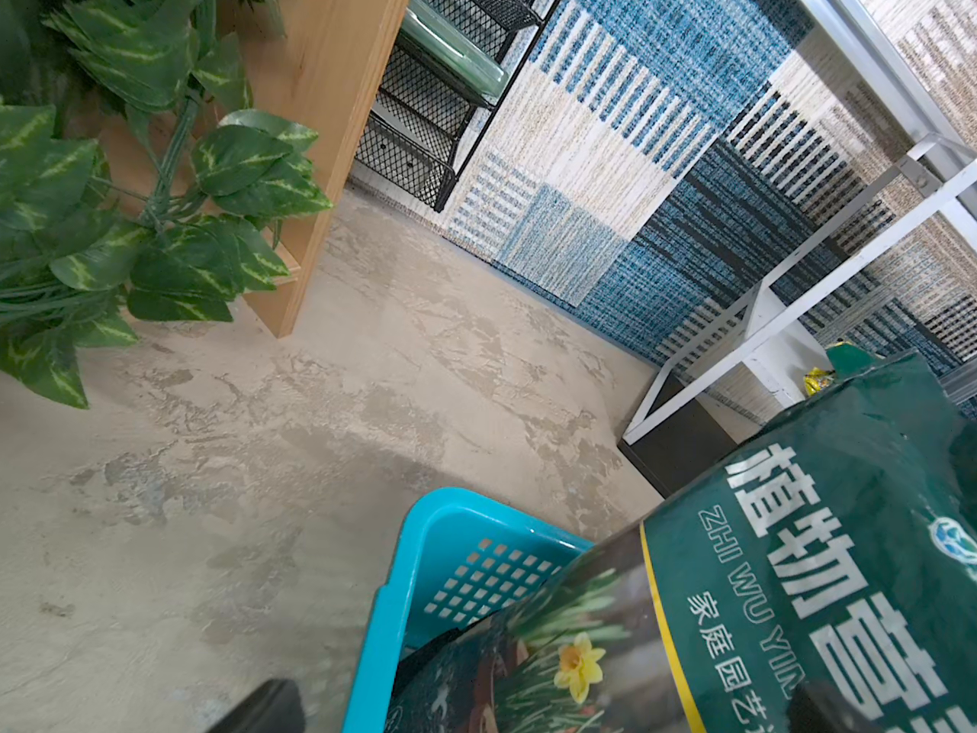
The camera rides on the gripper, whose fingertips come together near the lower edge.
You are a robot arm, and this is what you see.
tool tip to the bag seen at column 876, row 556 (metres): 0.144
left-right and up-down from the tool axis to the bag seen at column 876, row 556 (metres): right: 0.115; down: 0.036
